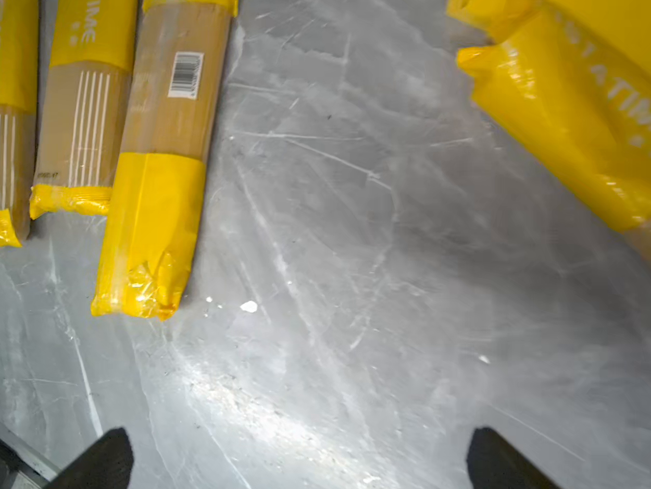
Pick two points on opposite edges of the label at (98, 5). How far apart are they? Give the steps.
Real size ≈ 7.6 cm
Edge pixels: (59, 2), (136, 8)
Size in the image = √((136 - 59)² + (8 - 2)²) = 77 px
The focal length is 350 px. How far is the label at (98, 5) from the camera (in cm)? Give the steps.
Distance = focal length × real size / size in the image = 350 × 7.6 / 77 = 34.5 cm
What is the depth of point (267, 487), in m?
0.27
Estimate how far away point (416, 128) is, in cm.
27.4
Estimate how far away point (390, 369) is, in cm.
25.8
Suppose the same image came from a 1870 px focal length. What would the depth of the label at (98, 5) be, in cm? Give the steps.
Distance = focal length × real size / size in the image = 1870 × 7.6 / 77 = 184.6 cm
